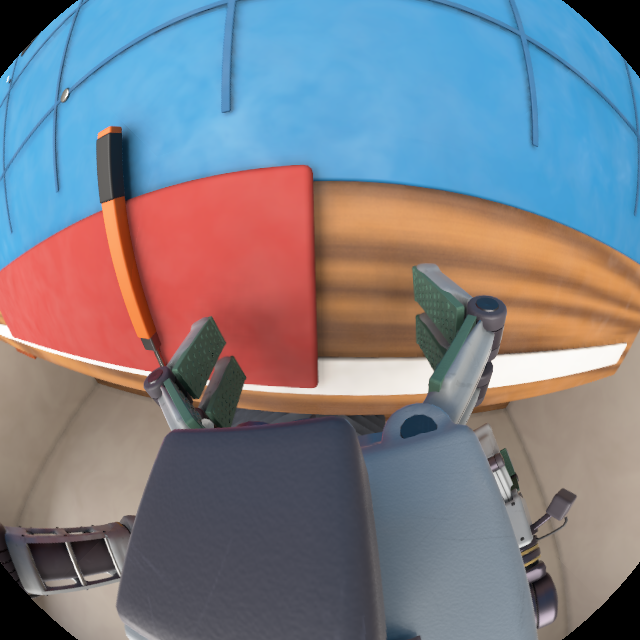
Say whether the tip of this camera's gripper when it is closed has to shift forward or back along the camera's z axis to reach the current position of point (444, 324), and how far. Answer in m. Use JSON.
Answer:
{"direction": "back", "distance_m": 0.044}

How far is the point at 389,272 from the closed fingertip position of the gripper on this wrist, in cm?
6.3

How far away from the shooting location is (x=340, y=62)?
7.9 centimetres

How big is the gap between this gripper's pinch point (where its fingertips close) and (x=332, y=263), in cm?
4.7

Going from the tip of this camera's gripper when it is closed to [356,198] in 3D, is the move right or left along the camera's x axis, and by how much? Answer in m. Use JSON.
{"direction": "right", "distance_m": 0.023}

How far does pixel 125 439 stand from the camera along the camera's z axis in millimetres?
1242

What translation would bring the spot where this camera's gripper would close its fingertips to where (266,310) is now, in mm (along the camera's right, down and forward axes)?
(-35, -12, 24)

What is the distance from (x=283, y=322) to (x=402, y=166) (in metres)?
0.126

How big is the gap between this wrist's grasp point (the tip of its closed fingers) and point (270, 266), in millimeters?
48

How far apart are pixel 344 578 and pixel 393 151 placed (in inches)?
6.16

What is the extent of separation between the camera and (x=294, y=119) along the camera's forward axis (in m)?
0.102

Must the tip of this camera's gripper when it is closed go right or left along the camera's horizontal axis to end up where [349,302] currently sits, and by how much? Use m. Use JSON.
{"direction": "right", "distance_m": 0.022}

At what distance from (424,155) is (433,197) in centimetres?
2.8

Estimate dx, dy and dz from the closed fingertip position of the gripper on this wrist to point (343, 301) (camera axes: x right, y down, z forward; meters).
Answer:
(0.018, -0.018, 0.033)

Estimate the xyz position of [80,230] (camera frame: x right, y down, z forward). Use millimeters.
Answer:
(-210, -78, 126)

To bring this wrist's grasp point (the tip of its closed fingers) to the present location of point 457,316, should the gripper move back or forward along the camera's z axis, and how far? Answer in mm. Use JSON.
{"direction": "back", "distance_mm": 57}

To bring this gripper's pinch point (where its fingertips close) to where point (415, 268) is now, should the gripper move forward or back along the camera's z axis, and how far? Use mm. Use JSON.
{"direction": "back", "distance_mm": 23}

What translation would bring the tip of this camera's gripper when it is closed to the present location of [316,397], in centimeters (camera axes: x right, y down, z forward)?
(-0.2, 7.0, 9.1)

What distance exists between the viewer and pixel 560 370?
0.190 metres

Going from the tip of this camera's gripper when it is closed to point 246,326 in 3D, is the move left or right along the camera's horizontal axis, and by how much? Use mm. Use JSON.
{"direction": "left", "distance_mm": 52}
